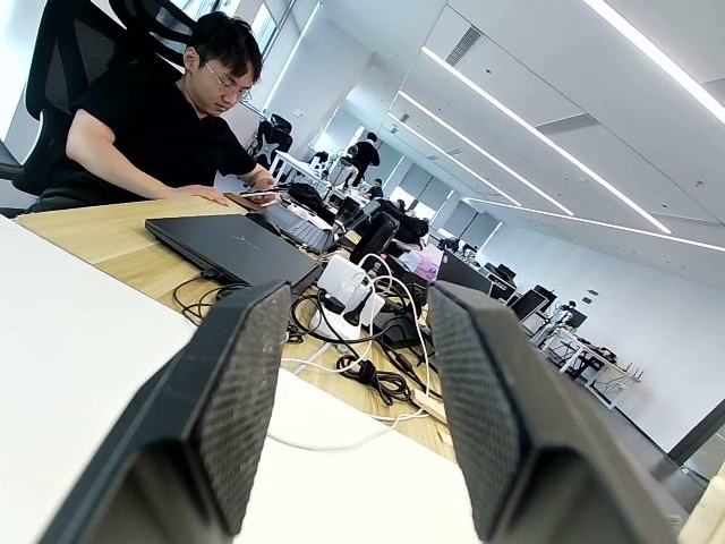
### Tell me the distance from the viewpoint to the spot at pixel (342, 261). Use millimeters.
Approx. 671 mm.

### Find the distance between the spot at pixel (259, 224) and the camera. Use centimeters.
Approx. 89.6 cm.

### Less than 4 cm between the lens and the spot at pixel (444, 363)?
No.

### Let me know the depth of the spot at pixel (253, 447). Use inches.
Approx. 2.8 in.

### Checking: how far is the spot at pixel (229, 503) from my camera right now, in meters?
Approx. 0.062 m.

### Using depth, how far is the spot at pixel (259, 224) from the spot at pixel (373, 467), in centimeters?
Approx. 69.1 cm.

